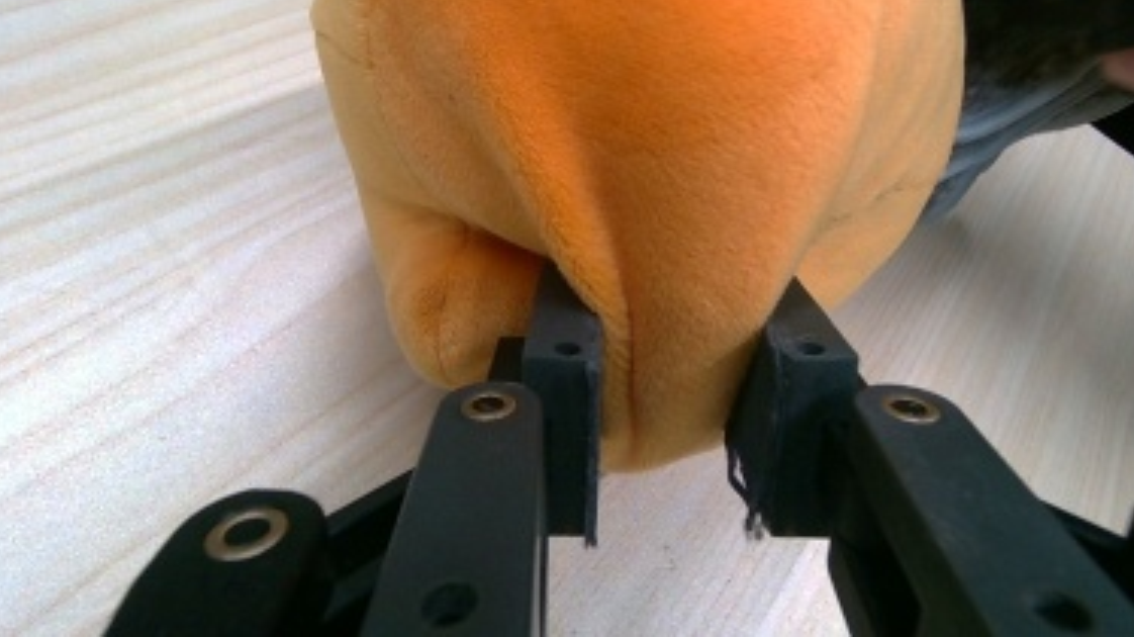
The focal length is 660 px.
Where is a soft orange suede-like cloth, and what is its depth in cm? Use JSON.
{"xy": [644, 86], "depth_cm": 7.2}
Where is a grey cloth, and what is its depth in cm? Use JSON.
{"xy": [1038, 89], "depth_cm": 16.4}
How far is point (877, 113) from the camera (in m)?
0.083
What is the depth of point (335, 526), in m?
0.062
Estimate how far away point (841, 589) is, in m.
0.073
